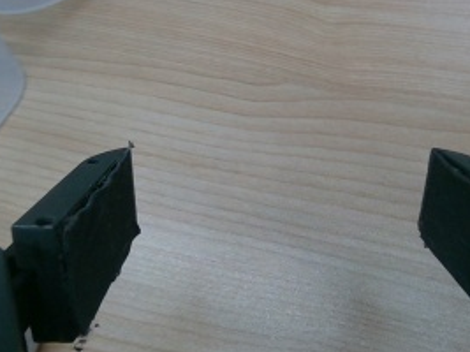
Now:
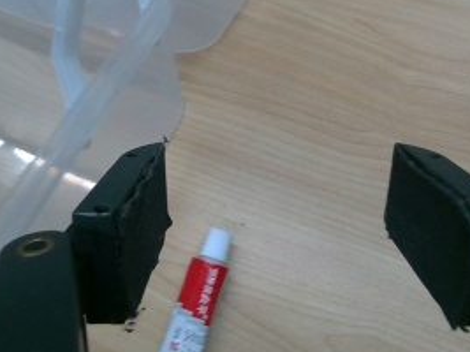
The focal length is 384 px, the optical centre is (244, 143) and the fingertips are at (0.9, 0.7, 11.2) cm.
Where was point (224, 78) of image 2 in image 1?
[83, 45]
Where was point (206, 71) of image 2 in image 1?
[62, 40]
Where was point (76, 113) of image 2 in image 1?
out of view
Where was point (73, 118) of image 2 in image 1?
out of view
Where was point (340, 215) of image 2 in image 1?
[239, 201]
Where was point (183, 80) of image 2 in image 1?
[29, 54]
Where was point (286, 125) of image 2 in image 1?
[163, 91]
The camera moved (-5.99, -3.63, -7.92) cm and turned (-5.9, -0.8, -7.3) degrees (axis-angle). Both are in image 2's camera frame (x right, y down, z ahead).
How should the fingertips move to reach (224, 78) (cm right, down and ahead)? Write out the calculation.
Match in image 1: (83, 45)
Lens distortion: small
Corrected for the turn = (83, 45) rotated by (5.9, 0.8, 7.3) degrees = (100, -18)
Parallax in x = 100 - 224 = -124 px
Pixels from centre = 100 - 244 = -144 px
Depth = (focal length * move right - pixels from centre * move ahead) / parallax = (384 * (-5.99) - (-144) * (-7.92)) / (-124) = (-2300.16 - 1140.48) / (-124) = -3440.64 / (-124) = 27.7 cm
Right of the camera = (x - centre x) * depth / focal length = (224 - 244) * 27.7 / 384 = -1.4 cm
Down from the camera = (y - centre y) * depth / focal length = (78 - 143) * 27.7 / 384 = -4.7 cm
Offset = (right, down, depth) - fingertips = (-1.4, -4.7, 27.7) - (0.9, 0.7, 11.2) = (-2.3, -5.4, 16.5) cm
Would closing now pinch that exact spot? no
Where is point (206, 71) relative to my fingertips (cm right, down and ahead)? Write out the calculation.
Match in image 1: (62, 40)
Lens distortion: small
Corrected for the turn = (62, 40) rotated by (5.9, 0.8, 7.3) degrees = (79, -26)
Parallax in x = 79 - 206 = -127 px
Pixels from centre = 79 - 244 = -165 px
Depth = (focal length * move right - pixels from centre * move ahead) / parallax = (384 * (-5.99) - (-165) * (-7.92)) / (-127) = (-2300.16 - 1306.8) / (-127) = -3606.96 / (-127) = 28.4 cm
Right of the camera = (x - centre x) * depth / focal length = (206 - 244) * 28.4 / 384 = -2.8 cm
Down from the camera = (y - centre y) * depth / focal length = (71 - 143) * 28.4 / 384 = -5.3 cm
Offset = (right, down, depth) - fingertips = (-2.8, -5.3, 28.4) - (0.9, 0.7, 11.2) = (-3.7, -6.0, 17.2) cm
Would closing now pinch that exact spot? no
